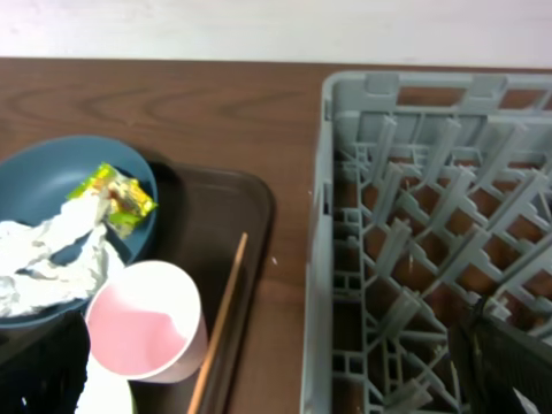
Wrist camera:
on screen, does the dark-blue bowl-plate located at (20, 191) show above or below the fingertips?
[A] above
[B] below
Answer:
[A] above
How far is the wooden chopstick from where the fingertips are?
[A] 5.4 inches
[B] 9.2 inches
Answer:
[B] 9.2 inches
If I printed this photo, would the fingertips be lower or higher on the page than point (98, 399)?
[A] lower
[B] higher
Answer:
[B] higher
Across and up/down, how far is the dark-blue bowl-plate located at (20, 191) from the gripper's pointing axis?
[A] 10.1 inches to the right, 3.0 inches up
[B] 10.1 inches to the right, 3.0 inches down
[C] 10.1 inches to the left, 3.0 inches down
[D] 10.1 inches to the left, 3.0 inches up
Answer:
[C] 10.1 inches to the left, 3.0 inches down
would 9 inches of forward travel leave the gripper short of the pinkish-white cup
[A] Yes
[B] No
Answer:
[B] No
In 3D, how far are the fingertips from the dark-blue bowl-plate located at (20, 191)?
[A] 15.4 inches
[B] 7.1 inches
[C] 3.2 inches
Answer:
[A] 15.4 inches
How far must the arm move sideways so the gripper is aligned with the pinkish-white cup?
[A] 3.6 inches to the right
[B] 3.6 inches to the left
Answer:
[B] 3.6 inches to the left
